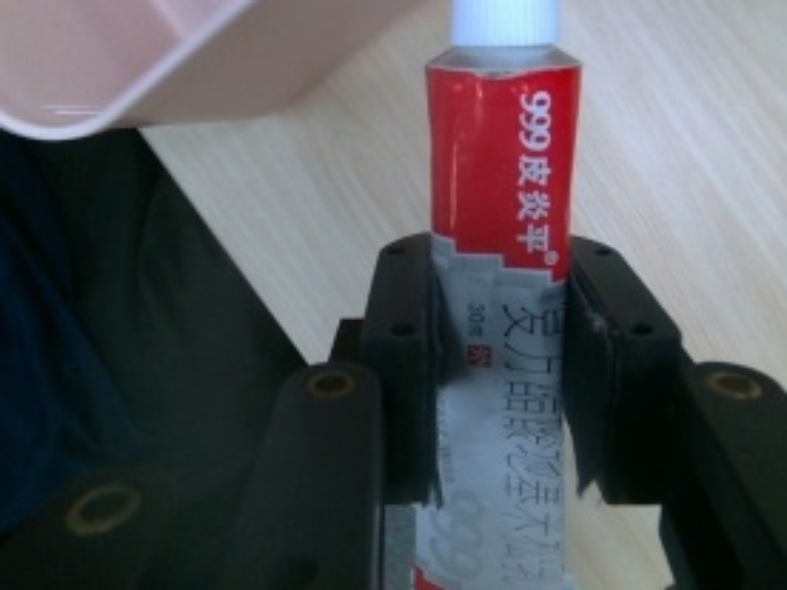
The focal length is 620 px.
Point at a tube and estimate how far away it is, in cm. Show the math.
Location: (503, 81)
Opposite edges: (430, 251), (567, 254)
Apparent size = sqrt((567 - 430)**2 + (254 - 251)**2) = 137 px
Physical size ~ 1.9 cm
Distance = focal length * physical size / apparent size = 620 * 1.9 / 137 = 8.6 cm
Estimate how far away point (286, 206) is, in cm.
27.0
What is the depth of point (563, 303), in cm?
9.0
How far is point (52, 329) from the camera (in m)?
0.329
